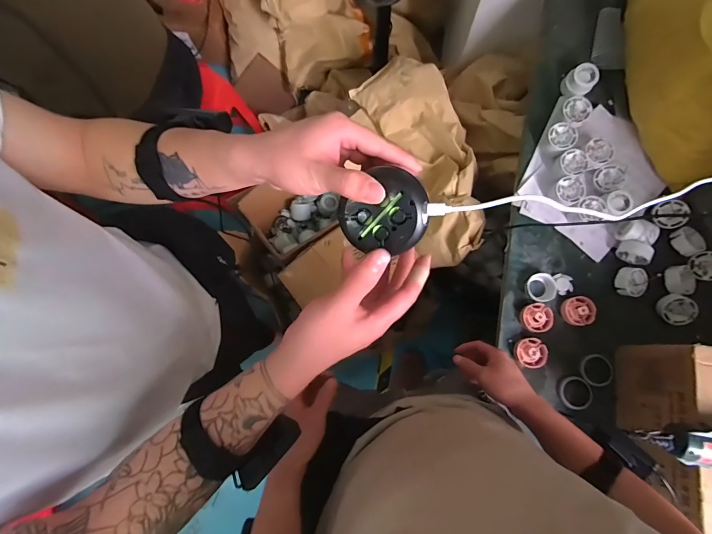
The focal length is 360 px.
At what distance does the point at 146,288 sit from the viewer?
1.280 ft

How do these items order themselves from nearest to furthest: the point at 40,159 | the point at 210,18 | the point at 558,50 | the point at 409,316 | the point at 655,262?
the point at 40,159 → the point at 655,262 → the point at 558,50 → the point at 409,316 → the point at 210,18

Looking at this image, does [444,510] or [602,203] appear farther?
[602,203]

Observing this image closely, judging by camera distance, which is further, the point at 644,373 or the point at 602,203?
the point at 602,203

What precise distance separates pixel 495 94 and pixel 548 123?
23.8 cm

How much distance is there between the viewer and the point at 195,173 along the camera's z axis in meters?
0.339

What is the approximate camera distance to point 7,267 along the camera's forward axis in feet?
0.846

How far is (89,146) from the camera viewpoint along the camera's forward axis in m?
0.353

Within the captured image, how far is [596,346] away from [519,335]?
0.139 metres

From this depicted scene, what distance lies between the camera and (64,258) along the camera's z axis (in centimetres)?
30.4

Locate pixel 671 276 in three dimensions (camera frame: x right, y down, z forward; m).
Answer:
(0.580, 0.018, 0.662)

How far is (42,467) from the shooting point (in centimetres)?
28.0

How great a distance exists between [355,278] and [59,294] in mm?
240

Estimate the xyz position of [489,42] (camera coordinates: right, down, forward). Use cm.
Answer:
(34.7, -58.5, 93.8)

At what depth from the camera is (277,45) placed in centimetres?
132.1

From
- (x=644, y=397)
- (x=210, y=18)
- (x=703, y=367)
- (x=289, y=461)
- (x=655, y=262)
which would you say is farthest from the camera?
(x=210, y=18)

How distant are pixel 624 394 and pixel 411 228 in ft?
2.024

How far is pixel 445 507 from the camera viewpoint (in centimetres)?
29.0

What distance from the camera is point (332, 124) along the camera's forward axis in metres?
0.298

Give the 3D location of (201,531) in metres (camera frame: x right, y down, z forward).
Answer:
(-0.530, 0.913, 1.239)

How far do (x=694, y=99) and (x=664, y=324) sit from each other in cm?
38.8

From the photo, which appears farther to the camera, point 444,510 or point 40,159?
point 40,159

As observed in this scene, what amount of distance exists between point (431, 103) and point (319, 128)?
71.5cm
